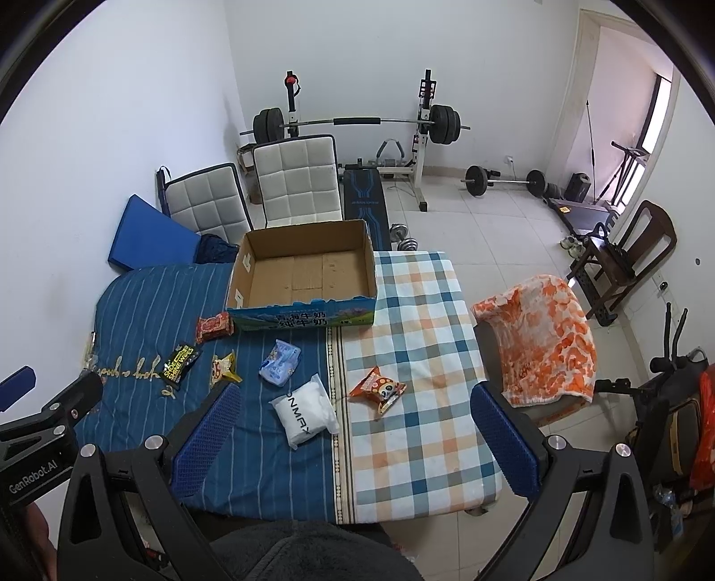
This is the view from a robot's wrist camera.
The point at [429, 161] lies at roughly 2235 millimeters from the camera.
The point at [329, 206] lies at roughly 1358 millimeters from the camera.
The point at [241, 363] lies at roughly 599 millimeters from the camera.
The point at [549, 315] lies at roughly 592 millimeters from the camera.
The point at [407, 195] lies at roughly 2170 millimeters from the camera.
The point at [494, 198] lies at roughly 2196 millimeters from the camera.
